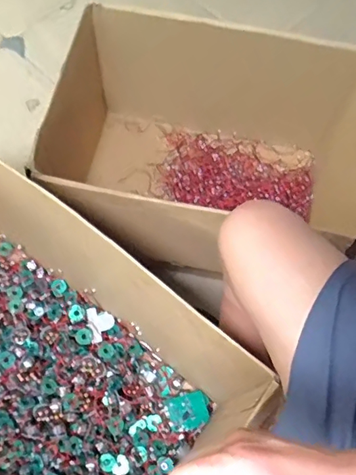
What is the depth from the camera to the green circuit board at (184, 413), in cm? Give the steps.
Opposite edges: (167, 417), (209, 401)
True size across the line of sight ≈ 9.4 cm
Size in pixels = sqrt((209 - 167)^2 + (417 - 401)^2) = 45 px
Focal length ≈ 460 px
Distance = focal length * true size / size in pixels = 460 * 9.4 / 45 = 96.1 cm
